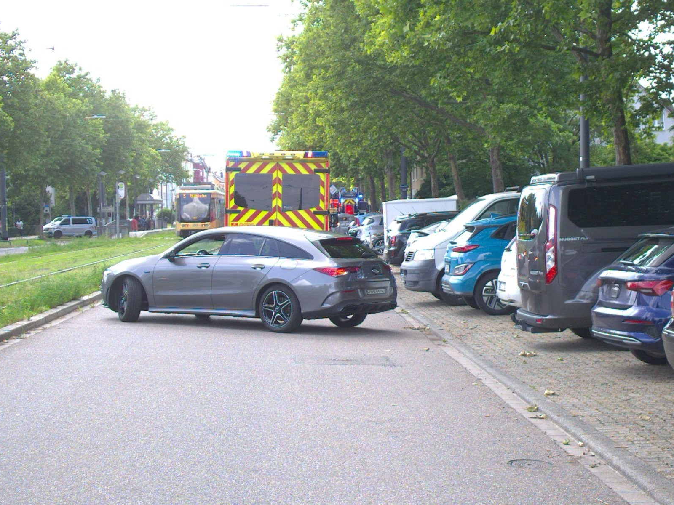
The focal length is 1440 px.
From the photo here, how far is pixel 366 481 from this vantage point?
8630 millimetres

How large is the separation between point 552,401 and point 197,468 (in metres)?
4.26

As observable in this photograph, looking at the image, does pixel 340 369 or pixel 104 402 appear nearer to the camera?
pixel 104 402

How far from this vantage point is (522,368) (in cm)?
1509

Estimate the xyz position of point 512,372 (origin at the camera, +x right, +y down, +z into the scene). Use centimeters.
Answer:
(179, 121, 1466)

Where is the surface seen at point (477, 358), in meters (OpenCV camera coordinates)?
(1.61, 1.21, 16.57)

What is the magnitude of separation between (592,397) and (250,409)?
297 cm

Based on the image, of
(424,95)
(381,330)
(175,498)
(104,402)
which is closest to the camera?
(175,498)

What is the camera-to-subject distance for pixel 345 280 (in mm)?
19292

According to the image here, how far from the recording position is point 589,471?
9.01 metres

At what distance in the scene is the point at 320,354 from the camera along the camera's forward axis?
16.6 meters

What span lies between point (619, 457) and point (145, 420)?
12.0 ft

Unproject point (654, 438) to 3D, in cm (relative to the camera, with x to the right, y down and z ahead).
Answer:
(220, 129, 1002)

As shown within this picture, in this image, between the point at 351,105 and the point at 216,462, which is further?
the point at 351,105

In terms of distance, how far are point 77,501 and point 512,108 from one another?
1750 inches

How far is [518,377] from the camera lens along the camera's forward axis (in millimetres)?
14276

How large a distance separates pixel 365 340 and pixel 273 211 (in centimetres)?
1152

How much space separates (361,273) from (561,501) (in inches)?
445

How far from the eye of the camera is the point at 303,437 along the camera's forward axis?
10.2 m

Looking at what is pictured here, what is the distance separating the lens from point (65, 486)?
8.27m

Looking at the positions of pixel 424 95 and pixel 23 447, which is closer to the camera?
pixel 23 447

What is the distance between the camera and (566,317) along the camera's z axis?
16072mm

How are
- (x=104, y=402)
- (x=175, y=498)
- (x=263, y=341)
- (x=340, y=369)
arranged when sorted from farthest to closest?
(x=263, y=341) > (x=340, y=369) > (x=104, y=402) > (x=175, y=498)
